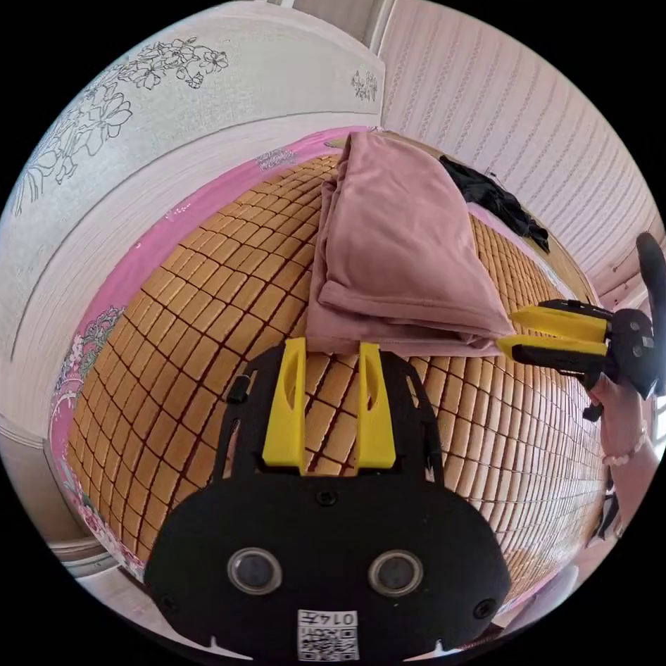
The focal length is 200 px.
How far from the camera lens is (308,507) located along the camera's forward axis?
0.041 m

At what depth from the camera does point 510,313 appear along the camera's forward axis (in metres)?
0.280

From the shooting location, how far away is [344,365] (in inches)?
7.88

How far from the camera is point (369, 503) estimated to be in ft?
0.138

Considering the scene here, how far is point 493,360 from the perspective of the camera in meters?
0.231

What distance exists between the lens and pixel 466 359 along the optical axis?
22.6cm

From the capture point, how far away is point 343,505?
0.042 m

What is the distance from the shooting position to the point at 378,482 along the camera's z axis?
4.8cm

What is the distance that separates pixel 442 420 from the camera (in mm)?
184
